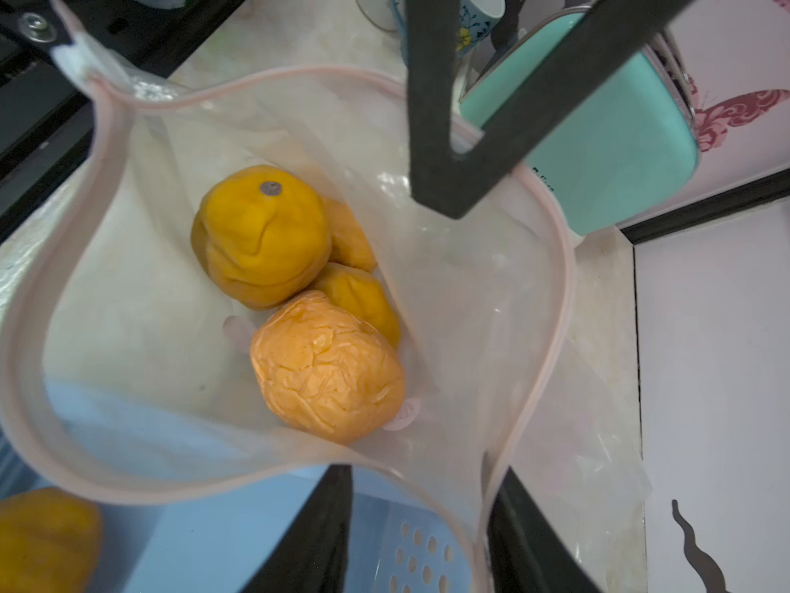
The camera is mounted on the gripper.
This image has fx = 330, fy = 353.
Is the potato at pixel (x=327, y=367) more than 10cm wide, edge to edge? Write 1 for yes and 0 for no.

0

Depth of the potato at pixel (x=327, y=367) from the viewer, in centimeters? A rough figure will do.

Roughly 16cm.

